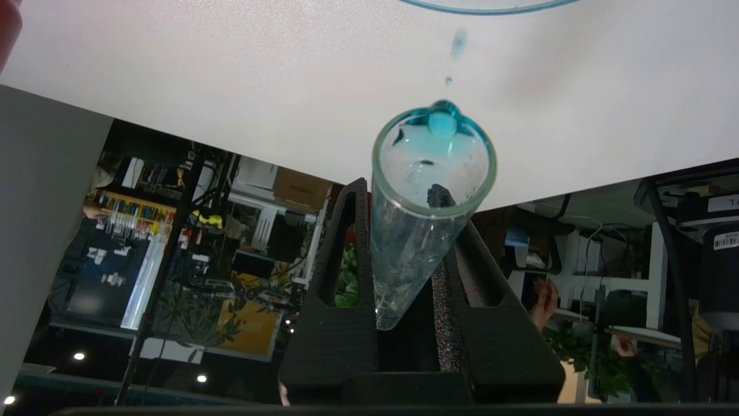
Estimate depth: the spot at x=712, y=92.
15.4 cm
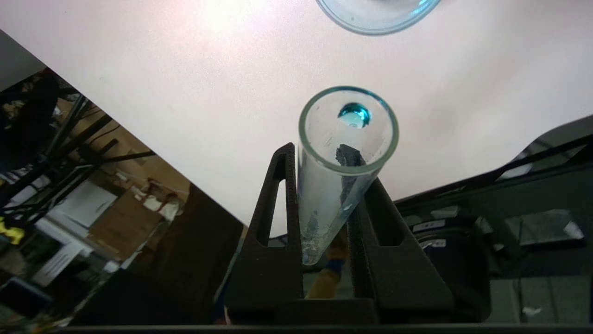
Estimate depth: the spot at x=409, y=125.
28.4 cm
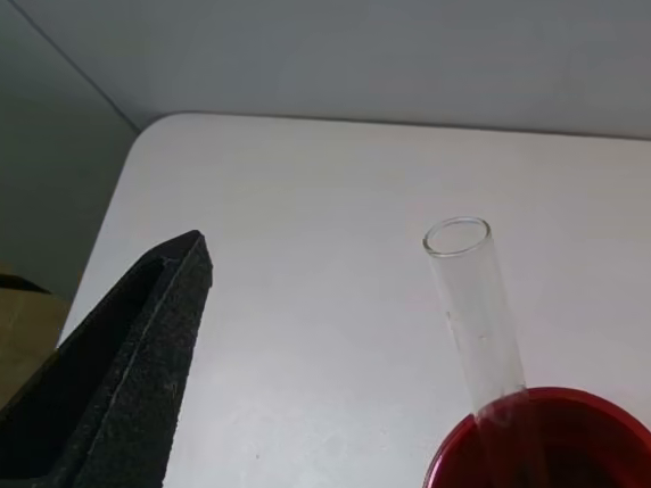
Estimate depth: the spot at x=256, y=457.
35.0 cm
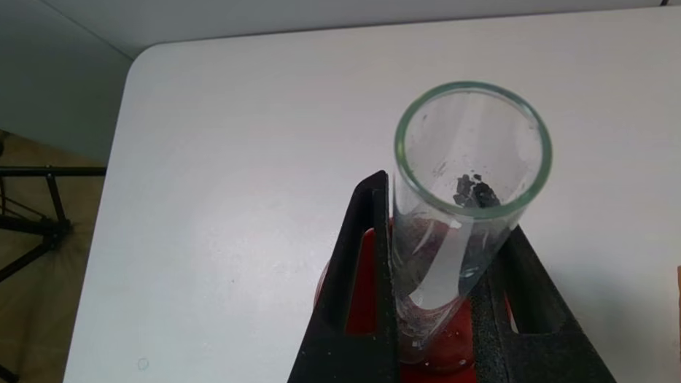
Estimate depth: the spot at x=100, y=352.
34.8 cm
